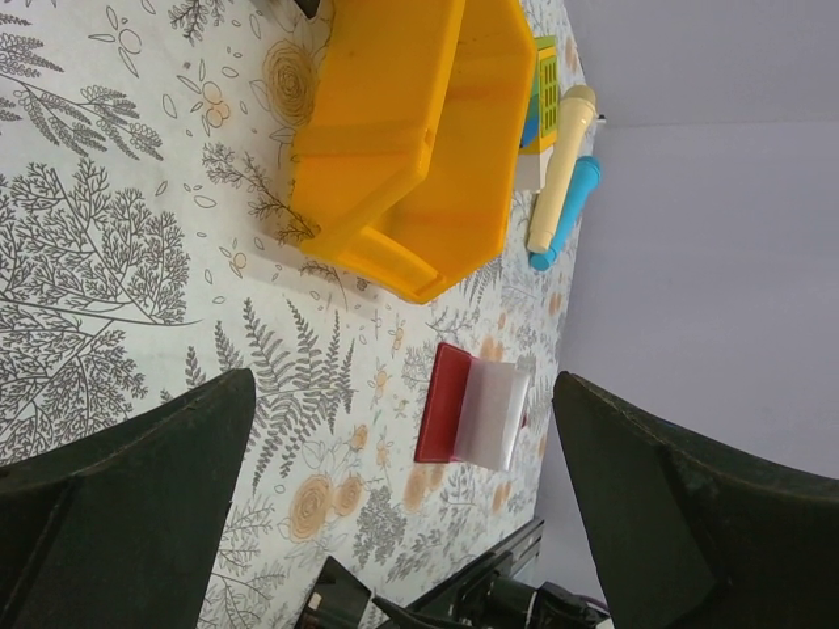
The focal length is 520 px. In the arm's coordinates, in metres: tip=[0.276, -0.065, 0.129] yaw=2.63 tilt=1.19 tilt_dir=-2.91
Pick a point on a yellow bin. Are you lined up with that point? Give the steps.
Yellow bin: at (407, 150)
Going straight down, the gripper lands at: (148, 336)
Error right in the image ≈ 0.076 m
Error up in the image ≈ 0.075 m
Image right, in the arm's axes = (cos(yaw), sin(yaw)) = (cos(2.63), sin(2.63)) = (-0.872, 0.490)
Image up, in the arm's axes = (-sin(yaw), cos(yaw)) = (-0.490, -0.872)
Move = error right * image right + error up * image up = 0.076 * (-0.872, 0.490) + 0.075 * (-0.490, -0.872) = (-0.103, -0.028) m
Goal = tip + move = (0.276, -0.065) + (-0.103, -0.028) = (0.173, -0.093) m
Distance to move = sqrt((-0.103)^2 + (-0.028)^2) = 0.107 m
Lined up (within 0.02 m)? 0.107 >= 0.02, so no
